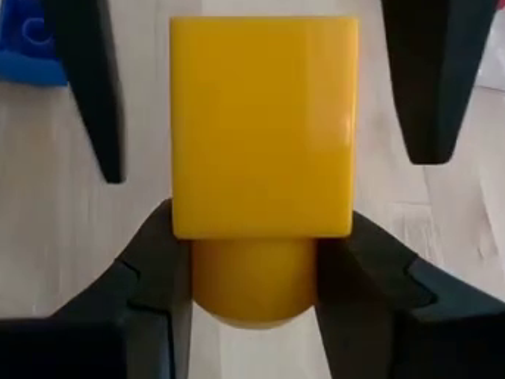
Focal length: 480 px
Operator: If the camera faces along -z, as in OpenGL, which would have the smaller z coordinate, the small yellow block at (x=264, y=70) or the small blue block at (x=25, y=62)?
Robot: the small blue block
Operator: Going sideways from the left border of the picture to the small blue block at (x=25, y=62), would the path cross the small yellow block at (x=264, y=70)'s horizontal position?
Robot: no
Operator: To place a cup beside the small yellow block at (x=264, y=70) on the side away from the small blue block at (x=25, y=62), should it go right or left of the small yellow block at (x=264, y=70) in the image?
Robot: right
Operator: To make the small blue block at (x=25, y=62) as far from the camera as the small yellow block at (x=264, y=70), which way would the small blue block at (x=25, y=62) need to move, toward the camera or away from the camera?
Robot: toward the camera
